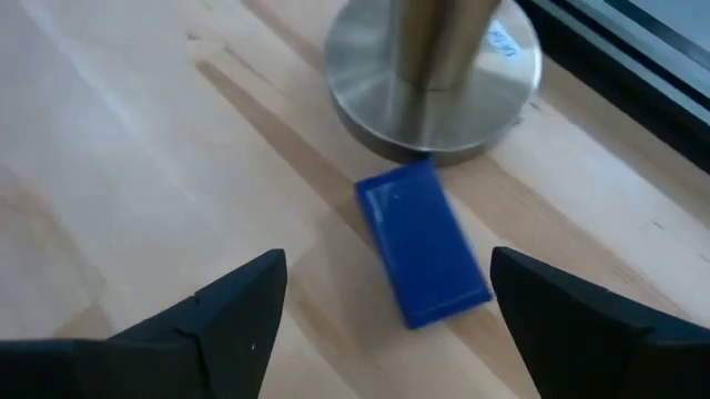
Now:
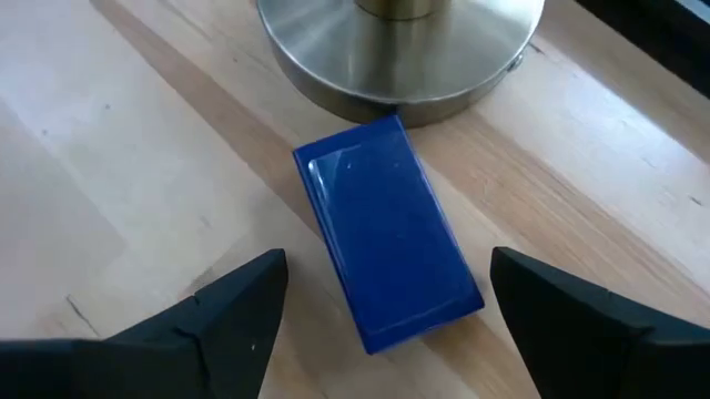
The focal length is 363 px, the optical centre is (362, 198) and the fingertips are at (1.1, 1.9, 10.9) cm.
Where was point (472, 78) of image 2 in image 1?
[485, 132]
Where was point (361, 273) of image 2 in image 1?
[405, 273]
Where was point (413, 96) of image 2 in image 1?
[441, 146]
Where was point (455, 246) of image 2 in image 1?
[471, 254]
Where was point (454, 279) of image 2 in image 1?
[469, 278]
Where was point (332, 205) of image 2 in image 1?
[383, 224]
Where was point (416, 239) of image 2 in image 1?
[444, 249]
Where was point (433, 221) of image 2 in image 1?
[456, 236]
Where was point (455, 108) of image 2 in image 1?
[473, 153]
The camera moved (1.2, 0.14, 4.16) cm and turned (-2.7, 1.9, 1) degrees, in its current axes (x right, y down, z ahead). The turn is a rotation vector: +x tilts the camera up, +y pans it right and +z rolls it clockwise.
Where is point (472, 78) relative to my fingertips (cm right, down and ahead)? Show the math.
Match in image 1: (485, 132)
Lens distortion: small
With the camera's turn undone = (485, 132) rotated by (2.7, -1.9, -1) degrees = (472, 113)
Disparity in y = 113 - 78 = 35 px
Pixels from centre = 113 - 198 = -85 px
Depth = (focal length * move down - pixels from centre * move ahead) / disparity = (363 * 0.14 - (-85) * 4.16) / 35 = (50.82 - (-353.6)) / 35 = 404.42 / 35 = 11.6 cm
Right of the camera = (x - centre x) * depth / focal length = (472 - 362) * 11.6 / 363 = 3.5 cm
Down from the camera = (y - centre y) * depth / focal length = (78 - 198) * 11.6 / 363 = -3.8 cm
Offset = (right, down, depth) - fingertips = (3.5, -3.8, 11.6) - (1.1, 1.9, 10.9) = (2.4, -5.7, 0.7) cm
Between the fingers? no
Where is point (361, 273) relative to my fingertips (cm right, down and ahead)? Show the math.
Match in image 1: (405, 273)
Lens distortion: small
With the camera's turn undone = (405, 273) rotated by (2.7, -1.9, -1) degrees = (394, 254)
Disparity in x = 394 - 361 = 33 px
Pixels from centre = 394 - 362 = 32 px
Depth = (focal length * move right - pixels from centre * move ahead) / disparity = (363 * 1.2 - 32 * 4.16) / 33 = (435.6 - 133.12) / 33 = 302.48 / 33 = 9.2 cm
Right of the camera = (x - centre x) * depth / focal length = (361 - 362) * 9.2 / 363 = 0.0 cm
Down from the camera = (y - centre y) * depth / focal length = (273 - 198) * 9.2 / 363 = 1.9 cm
Offset = (right, down, depth) - fingertips = (0.0, 1.9, 9.2) - (1.1, 1.9, 10.9) = (-1.1, 0.0, -1.7) cm
Between the fingers? yes
